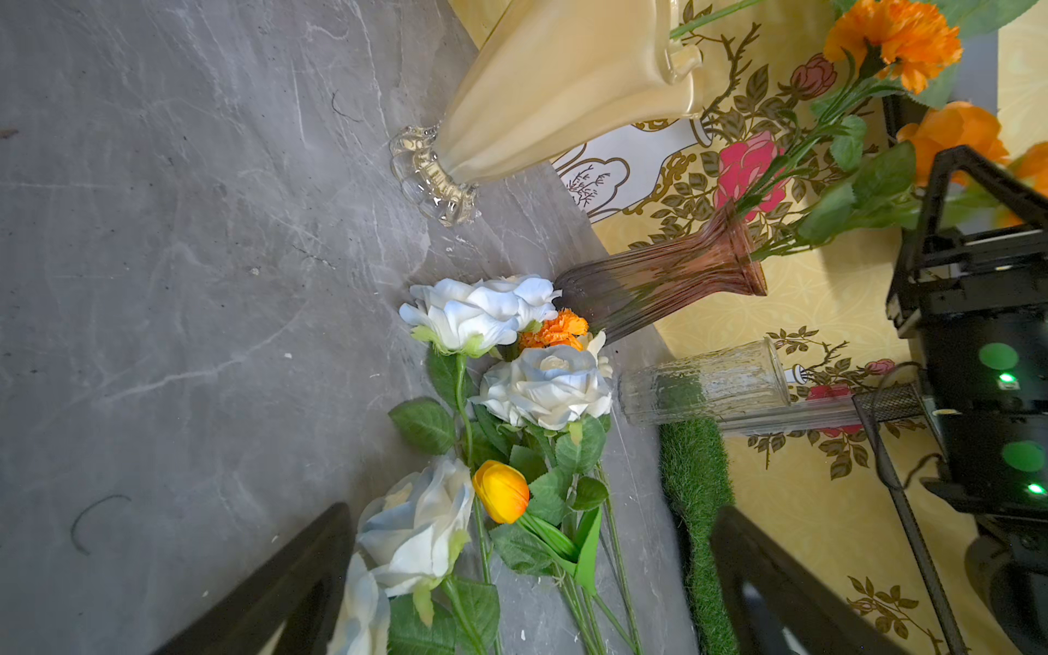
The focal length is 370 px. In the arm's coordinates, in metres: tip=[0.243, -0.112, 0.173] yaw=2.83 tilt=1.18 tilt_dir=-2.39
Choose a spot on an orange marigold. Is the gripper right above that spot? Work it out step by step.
Orange marigold: at (904, 25)
Going straight down, the gripper lands at: (284, 520)
Gap right in the picture ~ 0.171 m
Gap up in the picture ~ 0.258 m
Picture right, in the arm's axes = (cos(yaw), sin(yaw)) = (cos(2.83), sin(2.83)) = (-0.952, 0.307)
Picture up, in the arm's axes = (-sin(yaw), cos(yaw)) = (-0.307, -0.952)
Move = gap right * picture right + gap up * picture up = 0.171 * (-0.952, 0.307) + 0.258 * (-0.307, -0.952) = (-0.242, -0.193) m
New position = tip + move = (0.243, -0.112) + (-0.242, -0.193) = (0.001, -0.305) m
Length of the move = sqrt((-0.242)**2 + (-0.193)**2) = 0.310 m
Lined up (within 0.02 m)? 0.310 >= 0.02, so no
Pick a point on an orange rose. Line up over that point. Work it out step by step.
Orange rose: at (958, 126)
Going straight down, the gripper lands at: (284, 520)
Gap right in the picture ~ 0.299 m
Gap up in the picture ~ 0.263 m
Picture right, in the arm's axes = (cos(yaw), sin(yaw)) = (cos(2.83), sin(2.83)) = (-0.952, 0.307)
Picture up, in the arm's axes = (-sin(yaw), cos(yaw)) = (-0.307, -0.952)
Move = gap right * picture right + gap up * picture up = 0.299 * (-0.952, 0.307) + 0.263 * (-0.307, -0.952) = (-0.365, -0.159) m
New position = tip + move = (0.243, -0.112) + (-0.365, -0.159) = (-0.122, -0.271) m
Length of the move = sqrt((-0.365)**2 + (-0.159)**2) = 0.398 m
Already lined up (within 0.02 m)? 0.398 >= 0.02, so no
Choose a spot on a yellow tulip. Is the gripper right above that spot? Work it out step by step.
Yellow tulip: at (500, 485)
Going straight down, the gripper lands at: (284, 520)
Gap right in the picture ~ 0.118 m
Gap up in the picture ~ 0.020 m
Picture right, in the arm's axes = (cos(yaw), sin(yaw)) = (cos(2.83), sin(2.83)) = (-0.952, 0.307)
Picture up, in the arm's axes = (-sin(yaw), cos(yaw)) = (-0.307, -0.952)
Move = gap right * picture right + gap up * picture up = 0.118 * (-0.952, 0.307) + 0.020 * (-0.307, -0.952) = (-0.118, 0.017) m
New position = tip + move = (0.243, -0.112) + (-0.118, 0.017) = (0.125, -0.095) m
Length of the move = sqrt((-0.118)**2 + 0.017**2) = 0.119 m
Lined up (within 0.02 m)? 0.119 >= 0.02, so no
